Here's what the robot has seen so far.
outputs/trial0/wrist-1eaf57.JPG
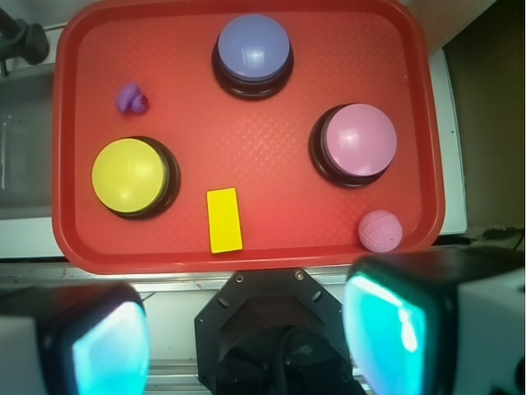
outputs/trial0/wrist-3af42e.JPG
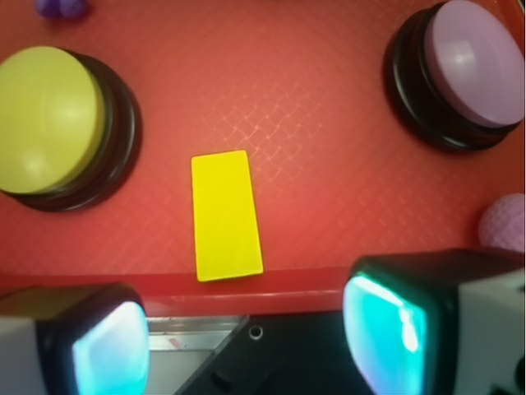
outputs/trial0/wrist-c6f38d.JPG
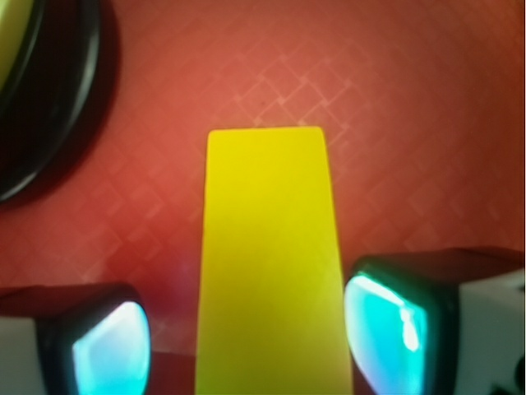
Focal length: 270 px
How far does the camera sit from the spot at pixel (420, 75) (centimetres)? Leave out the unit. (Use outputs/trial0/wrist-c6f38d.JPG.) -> 6.9
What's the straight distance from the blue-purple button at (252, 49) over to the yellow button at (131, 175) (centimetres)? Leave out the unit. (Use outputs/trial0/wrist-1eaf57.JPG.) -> 16.3
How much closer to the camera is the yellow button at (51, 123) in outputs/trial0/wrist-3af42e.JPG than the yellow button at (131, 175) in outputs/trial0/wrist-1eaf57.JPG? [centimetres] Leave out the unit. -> 13.2
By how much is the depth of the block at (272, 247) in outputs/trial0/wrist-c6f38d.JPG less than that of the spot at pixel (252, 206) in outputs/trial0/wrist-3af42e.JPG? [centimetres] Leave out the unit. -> 7.1
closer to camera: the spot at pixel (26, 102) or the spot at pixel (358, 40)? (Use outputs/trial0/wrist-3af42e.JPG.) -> spot at pixel (26, 102)
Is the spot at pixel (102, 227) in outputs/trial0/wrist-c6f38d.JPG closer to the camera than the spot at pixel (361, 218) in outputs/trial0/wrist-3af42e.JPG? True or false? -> true
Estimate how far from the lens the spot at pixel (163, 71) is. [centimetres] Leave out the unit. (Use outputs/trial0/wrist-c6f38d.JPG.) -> 7.1
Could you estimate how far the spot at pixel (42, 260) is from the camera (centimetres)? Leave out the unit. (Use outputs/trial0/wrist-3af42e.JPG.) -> 14.0
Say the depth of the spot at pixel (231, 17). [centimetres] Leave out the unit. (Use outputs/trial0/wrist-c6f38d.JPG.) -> 7.0
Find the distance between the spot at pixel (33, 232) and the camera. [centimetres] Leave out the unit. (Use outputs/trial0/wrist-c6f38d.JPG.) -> 7.2
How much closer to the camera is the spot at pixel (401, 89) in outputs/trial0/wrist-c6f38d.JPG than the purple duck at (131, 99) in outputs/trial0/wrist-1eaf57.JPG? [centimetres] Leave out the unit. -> 19.0
